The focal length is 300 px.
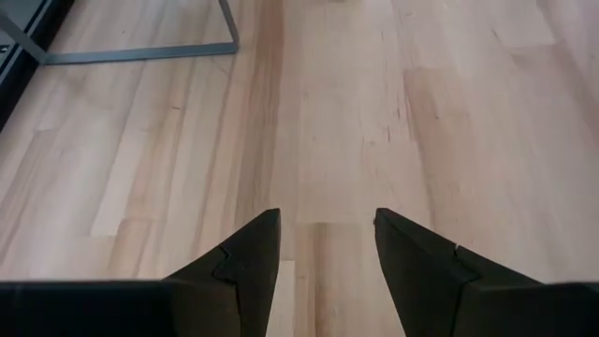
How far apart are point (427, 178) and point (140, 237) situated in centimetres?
21.8

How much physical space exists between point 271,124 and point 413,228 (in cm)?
19.1

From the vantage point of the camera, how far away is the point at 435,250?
72 mm

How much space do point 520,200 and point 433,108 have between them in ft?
0.307

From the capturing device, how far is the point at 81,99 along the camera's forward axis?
0.301 meters

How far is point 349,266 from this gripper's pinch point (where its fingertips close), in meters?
0.103

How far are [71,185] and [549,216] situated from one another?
0.366 m

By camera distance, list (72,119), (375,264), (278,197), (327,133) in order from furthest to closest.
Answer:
(72,119) > (327,133) > (278,197) > (375,264)

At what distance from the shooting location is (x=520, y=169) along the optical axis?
0.216 m

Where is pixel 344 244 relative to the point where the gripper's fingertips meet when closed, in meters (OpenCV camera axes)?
(0.019, 0.031, 0.097)

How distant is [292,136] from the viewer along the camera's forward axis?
252 mm

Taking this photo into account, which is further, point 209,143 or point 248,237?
point 209,143

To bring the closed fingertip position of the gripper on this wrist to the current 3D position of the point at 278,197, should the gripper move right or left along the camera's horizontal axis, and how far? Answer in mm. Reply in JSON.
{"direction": "left", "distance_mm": 28}

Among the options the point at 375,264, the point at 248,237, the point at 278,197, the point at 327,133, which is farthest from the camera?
the point at 327,133

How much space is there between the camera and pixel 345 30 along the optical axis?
30.1cm

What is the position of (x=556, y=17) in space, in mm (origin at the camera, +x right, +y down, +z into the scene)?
(234, -142, 277)

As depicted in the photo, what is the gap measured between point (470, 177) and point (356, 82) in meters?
0.122

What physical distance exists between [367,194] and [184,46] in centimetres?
24.5

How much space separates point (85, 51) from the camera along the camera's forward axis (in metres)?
0.333

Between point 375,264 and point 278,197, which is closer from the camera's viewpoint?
point 375,264

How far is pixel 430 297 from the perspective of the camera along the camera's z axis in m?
0.070

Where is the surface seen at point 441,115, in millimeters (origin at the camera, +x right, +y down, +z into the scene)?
(113, -45, 244)

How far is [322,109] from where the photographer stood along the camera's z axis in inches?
10.27

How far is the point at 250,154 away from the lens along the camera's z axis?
0.248m

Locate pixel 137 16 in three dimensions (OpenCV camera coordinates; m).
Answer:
(-0.194, -0.182, 0.352)

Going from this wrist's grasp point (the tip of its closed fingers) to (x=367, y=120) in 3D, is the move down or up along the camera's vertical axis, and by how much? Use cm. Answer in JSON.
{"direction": "up", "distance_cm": 6.1}

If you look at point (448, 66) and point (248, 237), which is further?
point (448, 66)
